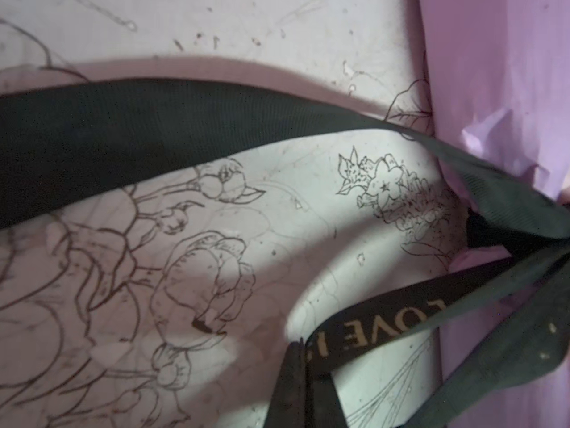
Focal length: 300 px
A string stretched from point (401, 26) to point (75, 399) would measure 16.3 centimeters.
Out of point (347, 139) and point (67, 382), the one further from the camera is point (347, 139).
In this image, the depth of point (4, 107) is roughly 6.7 centimeters.
